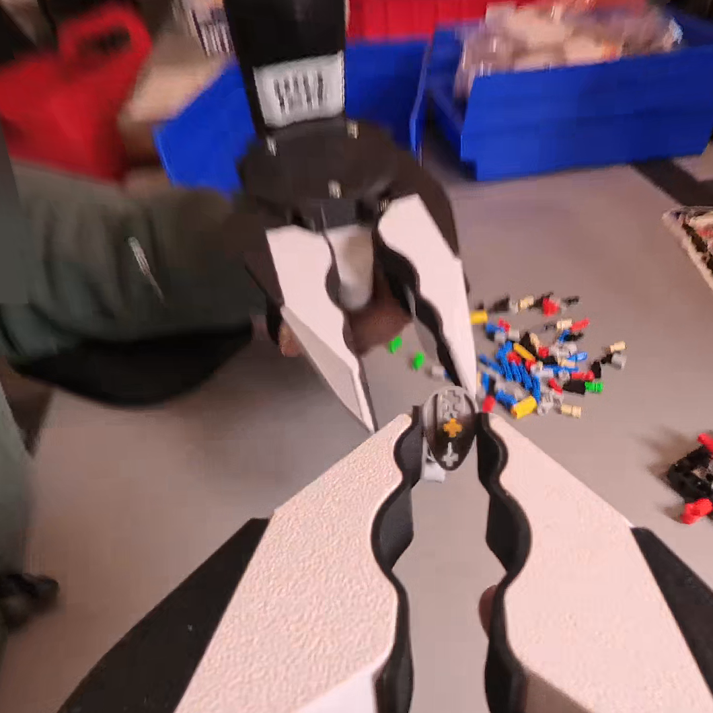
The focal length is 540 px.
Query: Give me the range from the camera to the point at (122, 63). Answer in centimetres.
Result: 105.8 centimetres
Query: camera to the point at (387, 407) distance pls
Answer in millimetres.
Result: 363 millimetres
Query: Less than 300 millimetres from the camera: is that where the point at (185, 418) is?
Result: no
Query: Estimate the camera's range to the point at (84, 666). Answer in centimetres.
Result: 25.4 centimetres
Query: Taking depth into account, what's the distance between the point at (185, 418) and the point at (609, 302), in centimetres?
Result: 32.5 centimetres
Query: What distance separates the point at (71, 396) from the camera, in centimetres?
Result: 42.8 centimetres
